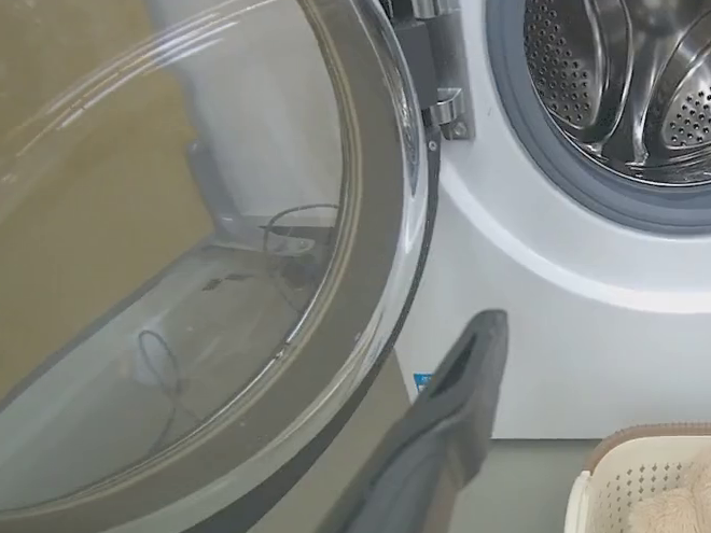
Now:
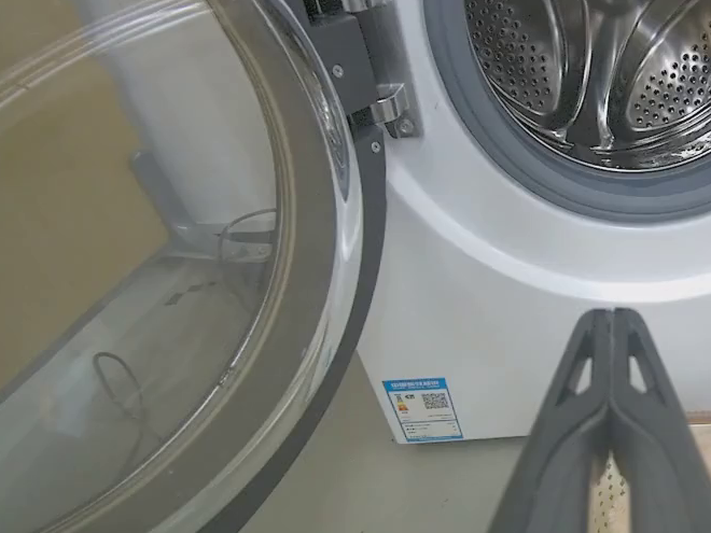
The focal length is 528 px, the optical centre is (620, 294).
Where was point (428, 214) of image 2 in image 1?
[473, 215]
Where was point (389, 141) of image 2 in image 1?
[443, 142]
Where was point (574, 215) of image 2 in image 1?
[611, 224]
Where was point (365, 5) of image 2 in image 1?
[433, 13]
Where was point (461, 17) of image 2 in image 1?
[520, 30]
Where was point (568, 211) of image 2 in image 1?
[606, 219]
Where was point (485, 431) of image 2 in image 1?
[508, 431]
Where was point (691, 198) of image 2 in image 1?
out of view
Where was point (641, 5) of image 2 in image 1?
[683, 29]
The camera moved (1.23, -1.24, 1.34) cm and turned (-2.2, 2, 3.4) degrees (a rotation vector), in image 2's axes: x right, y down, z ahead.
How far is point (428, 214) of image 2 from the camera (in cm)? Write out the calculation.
In image 1: (473, 215)
Lens distortion: small
With the camera's turn undone = (473, 215) rotated by (2.2, -2, -3.4) degrees = (447, 203)
Parallax in x = 447 - 428 = 19 px
Pixels from centre = 447 - 620 = -173 px
Depth = (focal length * move right - pixels from centre * move ahead) / parallax = (528 * 1.23 - (-173) * 1.34) / 19 = (649.44 - (-231.82)) / 19 = 881.26 / 19 = 46.4 cm
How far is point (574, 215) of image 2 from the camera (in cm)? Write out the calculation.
In image 1: (611, 224)
Lens distortion: small
With the camera's turn undone = (611, 224) rotated by (2.2, -2, -3.4) degrees = (588, 204)
Parallax in x = 588 - 574 = 14 px
Pixels from centre = 588 - 620 = -32 px
Depth = (focal length * move right - pixels from centre * move ahead) / parallax = (528 * 1.23 - (-32) * 1.34) / 14 = (649.44 - (-42.88)) / 14 = 692.32 / 14 = 49.5 cm
